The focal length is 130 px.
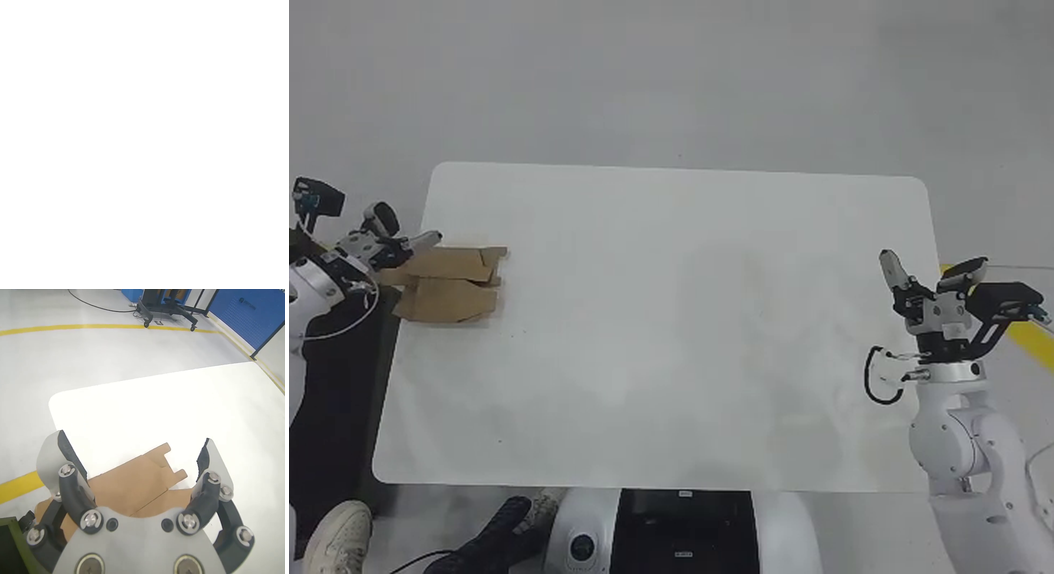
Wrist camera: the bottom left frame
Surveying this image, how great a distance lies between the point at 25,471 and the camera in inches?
26.10

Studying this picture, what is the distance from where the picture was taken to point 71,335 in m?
1.278

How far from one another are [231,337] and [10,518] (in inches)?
163.91

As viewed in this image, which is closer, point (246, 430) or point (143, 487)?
point (143, 487)

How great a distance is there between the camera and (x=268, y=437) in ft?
1.377

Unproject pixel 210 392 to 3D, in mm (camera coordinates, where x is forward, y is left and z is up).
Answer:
(421, -223, 128)

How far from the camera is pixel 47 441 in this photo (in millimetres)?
95

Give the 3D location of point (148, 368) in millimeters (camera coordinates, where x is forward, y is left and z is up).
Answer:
(1378, -65, 679)

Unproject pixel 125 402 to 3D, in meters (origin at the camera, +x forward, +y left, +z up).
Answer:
(0.293, 0.039, 0.065)

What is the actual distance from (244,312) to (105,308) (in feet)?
8.781

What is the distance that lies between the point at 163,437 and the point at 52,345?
1.467 metres

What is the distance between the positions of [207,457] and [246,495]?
29.1cm

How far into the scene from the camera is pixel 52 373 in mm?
1004

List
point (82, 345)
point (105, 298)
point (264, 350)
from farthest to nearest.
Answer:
1. point (264, 350)
2. point (105, 298)
3. point (82, 345)

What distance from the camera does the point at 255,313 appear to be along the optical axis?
2189 mm

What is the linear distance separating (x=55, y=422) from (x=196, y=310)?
12.917 feet

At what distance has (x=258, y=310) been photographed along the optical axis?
7.002 feet

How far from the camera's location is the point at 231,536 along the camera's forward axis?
62 millimetres

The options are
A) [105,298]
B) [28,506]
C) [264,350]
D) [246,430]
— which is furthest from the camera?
[264,350]

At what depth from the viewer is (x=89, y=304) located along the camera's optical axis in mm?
1681

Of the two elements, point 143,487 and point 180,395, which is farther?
point 180,395

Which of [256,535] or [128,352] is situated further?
[128,352]

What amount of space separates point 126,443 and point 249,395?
1.800ft
